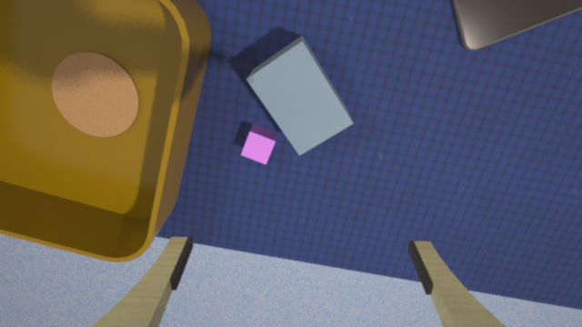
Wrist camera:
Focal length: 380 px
- left shift needed to align gripper with the cube @ x=259, y=143?
(1) No (2) Yes
- 2
- What's the straight-line gap from fingertip to the coaster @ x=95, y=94?
(1) 0.330 m (2) 0.036 m (3) 0.075 m (4) 0.158 m
- 1
- Relative to my fingertips, how far to the side is the bin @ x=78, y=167?
(1) 0.246 m left (2) 0.246 m right
- 1
